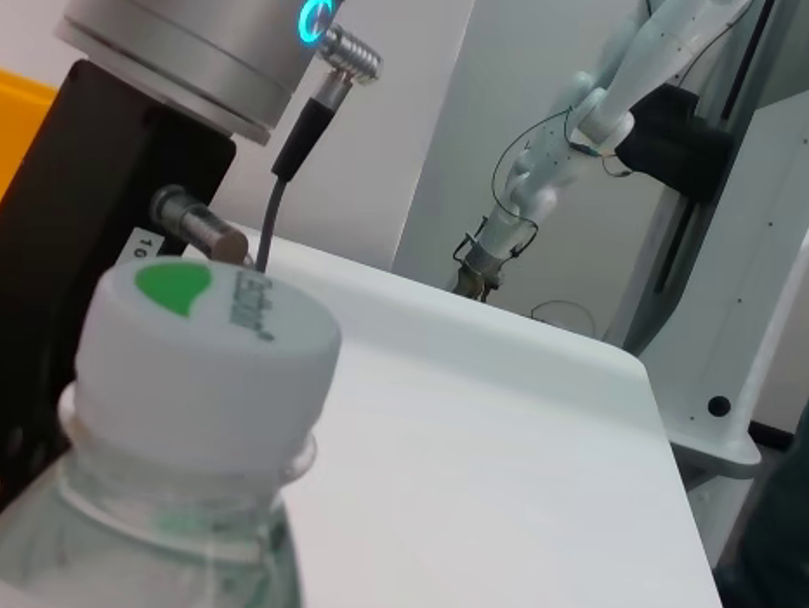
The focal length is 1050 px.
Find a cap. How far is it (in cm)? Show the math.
Position in the image: (207, 360)
Opposite edges: (82, 334), (323, 400)
Size in the image = √((323 − 82)² + (400 − 334)²) = 250 px
Actual size ≈ 3.1 cm
Depth = focal length × actual size ÷ size in the image = 1050 × 3.1 ÷ 250 = 13.0 cm
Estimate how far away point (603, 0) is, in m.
2.552
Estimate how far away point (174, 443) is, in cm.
12.8
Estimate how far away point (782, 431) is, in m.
2.951
